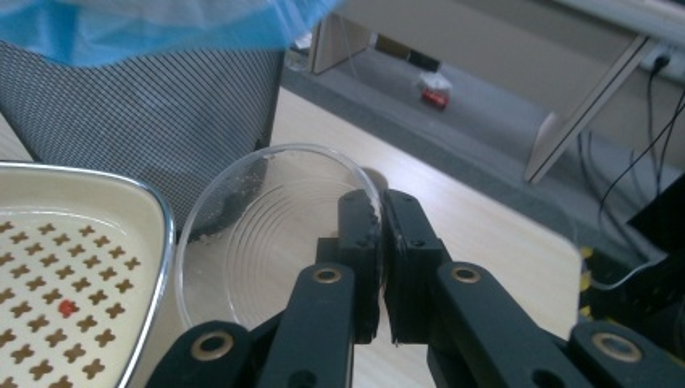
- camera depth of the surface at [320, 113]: 47 cm
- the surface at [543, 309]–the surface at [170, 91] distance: 36 cm
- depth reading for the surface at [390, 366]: 27 cm
